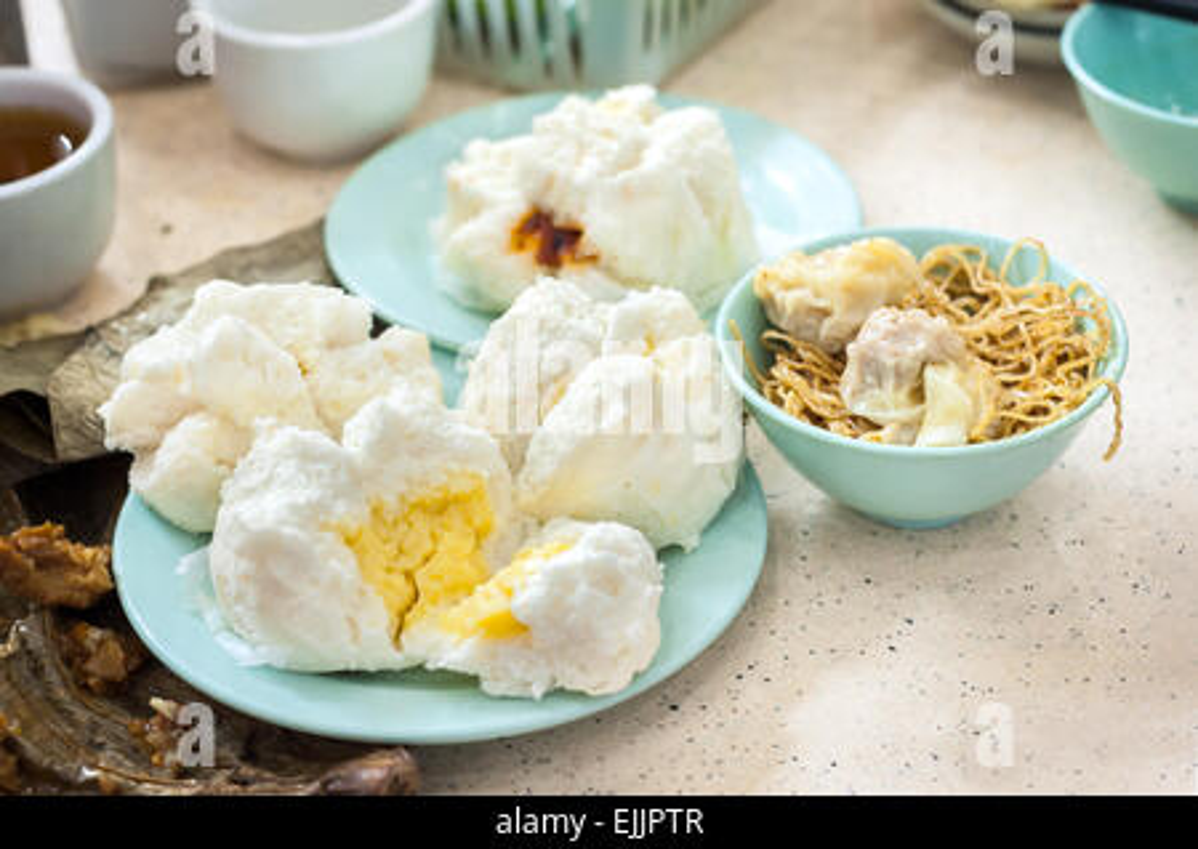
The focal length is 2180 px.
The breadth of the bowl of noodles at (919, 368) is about 0.114 m.
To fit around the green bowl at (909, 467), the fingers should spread 0.096 m.
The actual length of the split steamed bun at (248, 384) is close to 0.094 m.
